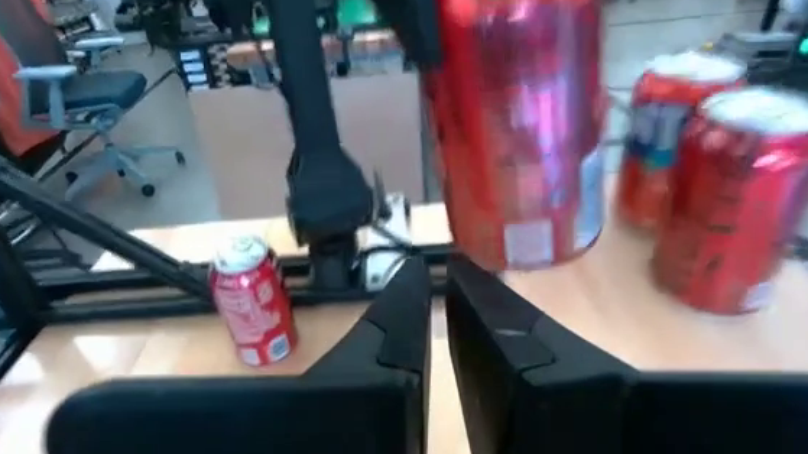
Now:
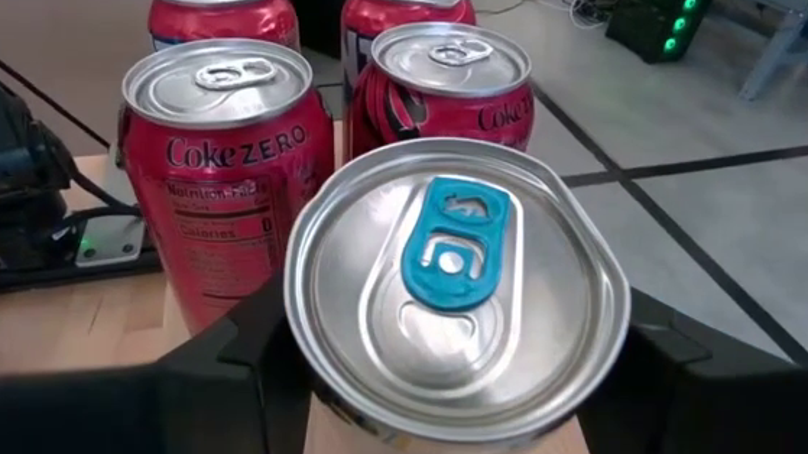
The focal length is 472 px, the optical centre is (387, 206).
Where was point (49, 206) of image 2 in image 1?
[352, 241]
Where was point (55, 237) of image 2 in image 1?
[352, 267]
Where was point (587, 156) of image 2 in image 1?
hidden
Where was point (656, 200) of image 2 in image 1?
out of view
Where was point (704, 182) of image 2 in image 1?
out of view
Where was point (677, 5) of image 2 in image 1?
out of view
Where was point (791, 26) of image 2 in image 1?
out of view
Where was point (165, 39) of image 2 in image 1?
hidden
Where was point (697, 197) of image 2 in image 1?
out of view
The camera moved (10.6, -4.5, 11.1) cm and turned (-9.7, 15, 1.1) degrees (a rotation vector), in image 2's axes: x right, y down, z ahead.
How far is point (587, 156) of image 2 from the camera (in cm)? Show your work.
Match in image 1: hidden, so can't triangulate
Depth ~ 202.0 cm
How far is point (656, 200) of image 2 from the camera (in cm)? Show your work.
Match in image 1: out of view, so can't triangulate
Depth ~ 180.2 cm
